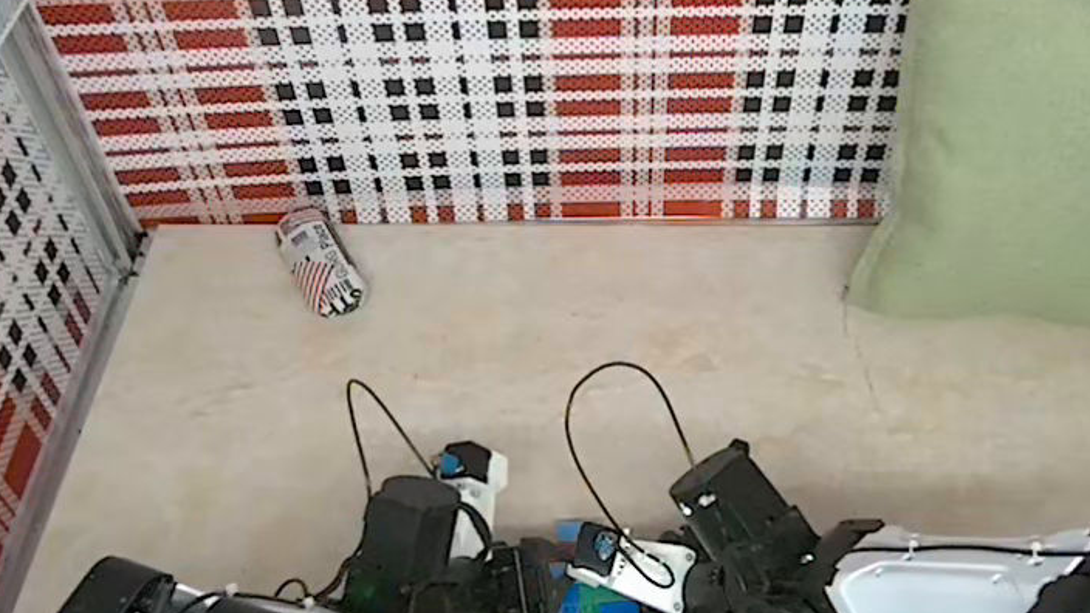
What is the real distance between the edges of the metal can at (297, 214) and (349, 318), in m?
0.145
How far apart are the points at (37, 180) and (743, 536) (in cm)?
80.6
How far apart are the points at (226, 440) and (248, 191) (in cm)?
31.4
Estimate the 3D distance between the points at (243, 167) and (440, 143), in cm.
21.5
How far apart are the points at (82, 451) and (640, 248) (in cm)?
59.9
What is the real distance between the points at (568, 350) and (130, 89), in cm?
50.6
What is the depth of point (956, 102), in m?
1.006
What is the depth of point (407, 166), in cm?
123.9
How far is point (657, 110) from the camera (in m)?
1.185
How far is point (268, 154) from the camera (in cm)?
120.6
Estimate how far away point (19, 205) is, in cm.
108.5
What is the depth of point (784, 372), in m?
1.117
